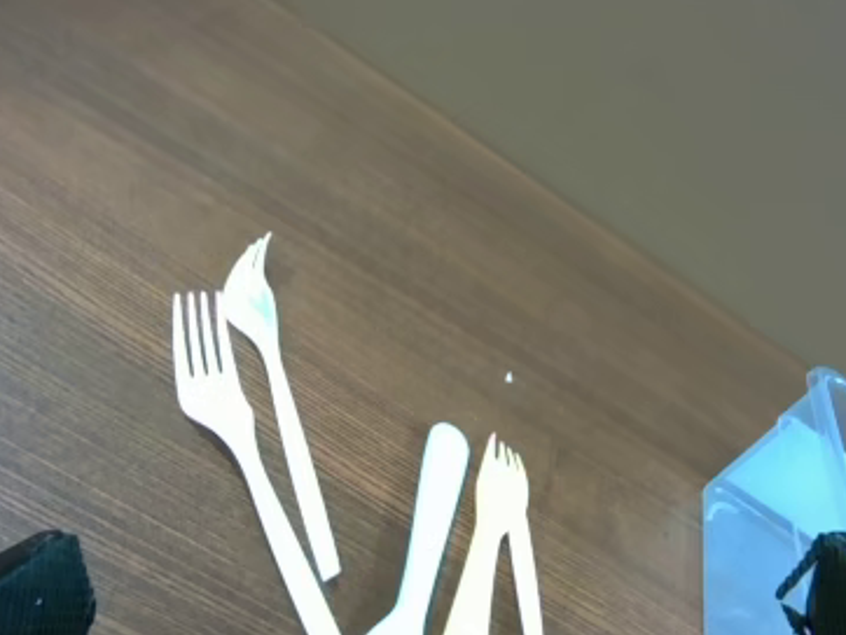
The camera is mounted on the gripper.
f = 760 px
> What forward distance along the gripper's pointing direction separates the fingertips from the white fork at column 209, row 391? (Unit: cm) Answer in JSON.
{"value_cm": 18.3}
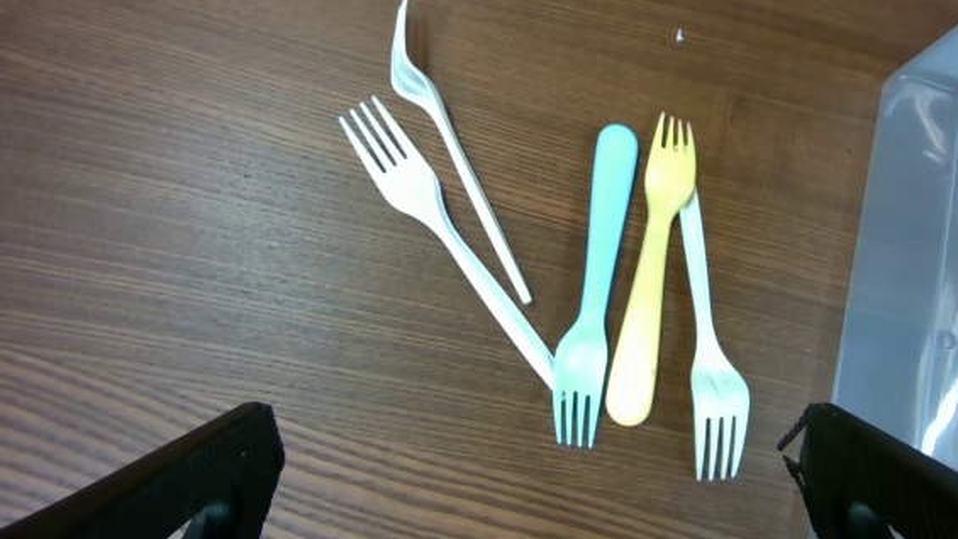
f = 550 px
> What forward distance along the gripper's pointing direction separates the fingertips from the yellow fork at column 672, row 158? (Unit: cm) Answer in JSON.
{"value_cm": 20.1}
